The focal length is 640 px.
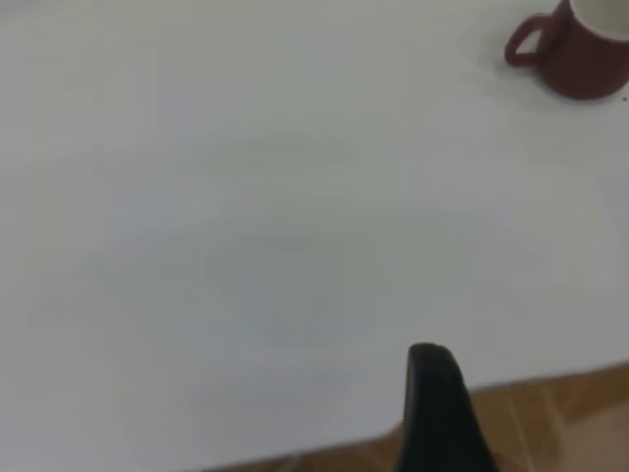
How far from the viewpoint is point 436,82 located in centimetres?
56.8

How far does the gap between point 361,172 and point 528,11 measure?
0.224 meters

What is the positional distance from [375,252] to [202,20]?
0.896 feet

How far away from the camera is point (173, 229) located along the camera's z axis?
1.706 feet

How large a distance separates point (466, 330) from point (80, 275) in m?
0.300

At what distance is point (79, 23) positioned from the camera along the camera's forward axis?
1.958 ft

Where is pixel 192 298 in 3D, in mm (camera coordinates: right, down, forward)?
(-94, 49, 498)

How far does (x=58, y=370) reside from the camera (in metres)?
0.479

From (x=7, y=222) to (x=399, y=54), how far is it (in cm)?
36.1

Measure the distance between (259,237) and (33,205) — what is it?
187 millimetres

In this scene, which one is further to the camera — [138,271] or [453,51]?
[453,51]

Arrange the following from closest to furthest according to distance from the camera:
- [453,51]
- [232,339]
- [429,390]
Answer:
[429,390] → [232,339] → [453,51]

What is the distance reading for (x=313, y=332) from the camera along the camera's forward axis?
1.598 ft

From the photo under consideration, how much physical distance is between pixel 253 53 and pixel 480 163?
0.734 ft

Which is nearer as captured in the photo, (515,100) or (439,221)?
(439,221)

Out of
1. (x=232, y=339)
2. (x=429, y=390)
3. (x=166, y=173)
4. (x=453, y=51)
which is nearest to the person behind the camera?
(x=429, y=390)

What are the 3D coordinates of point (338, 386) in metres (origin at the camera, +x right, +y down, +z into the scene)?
(0.018, 0.110, 0.472)

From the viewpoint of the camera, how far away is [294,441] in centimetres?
45.8

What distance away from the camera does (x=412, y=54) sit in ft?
1.900

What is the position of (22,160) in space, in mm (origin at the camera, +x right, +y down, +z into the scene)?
(-244, -63, 545)

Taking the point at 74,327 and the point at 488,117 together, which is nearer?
the point at 74,327

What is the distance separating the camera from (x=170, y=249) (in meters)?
0.513

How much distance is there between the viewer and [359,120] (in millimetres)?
555
